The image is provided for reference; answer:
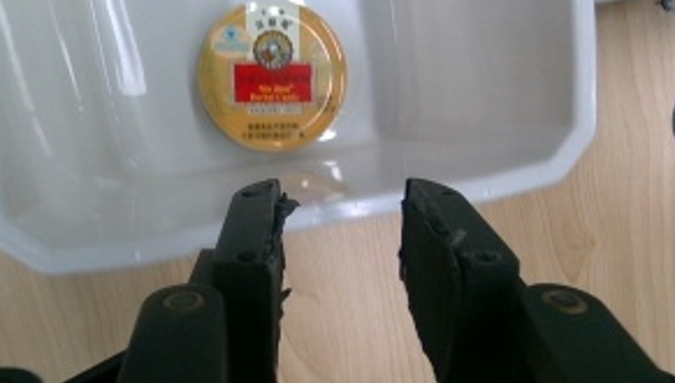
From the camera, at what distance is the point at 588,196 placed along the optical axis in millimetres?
311

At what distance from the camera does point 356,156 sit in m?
0.259

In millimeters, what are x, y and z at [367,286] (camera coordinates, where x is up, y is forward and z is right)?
(-54, 287, 17)

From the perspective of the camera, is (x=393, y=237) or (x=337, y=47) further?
(x=393, y=237)

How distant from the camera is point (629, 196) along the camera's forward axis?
12.53 inches

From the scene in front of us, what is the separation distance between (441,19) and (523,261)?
150 mm

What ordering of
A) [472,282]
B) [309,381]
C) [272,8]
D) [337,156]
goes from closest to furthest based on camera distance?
[472,282] → [272,8] → [337,156] → [309,381]

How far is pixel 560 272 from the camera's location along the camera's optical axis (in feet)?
1.034

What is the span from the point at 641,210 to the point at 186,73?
28.1 cm

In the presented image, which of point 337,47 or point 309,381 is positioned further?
point 309,381

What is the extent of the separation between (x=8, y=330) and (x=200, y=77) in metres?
0.164

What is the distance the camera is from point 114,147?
0.241 metres

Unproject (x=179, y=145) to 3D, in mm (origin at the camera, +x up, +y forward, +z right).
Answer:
(23, 250, -80)

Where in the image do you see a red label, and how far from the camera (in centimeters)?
(272, 75), 23.0 centimeters

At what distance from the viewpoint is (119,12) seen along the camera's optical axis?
23.5cm

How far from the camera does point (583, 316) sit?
2.80 inches

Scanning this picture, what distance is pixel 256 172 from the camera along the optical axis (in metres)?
0.253

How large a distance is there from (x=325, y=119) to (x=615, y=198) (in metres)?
0.194
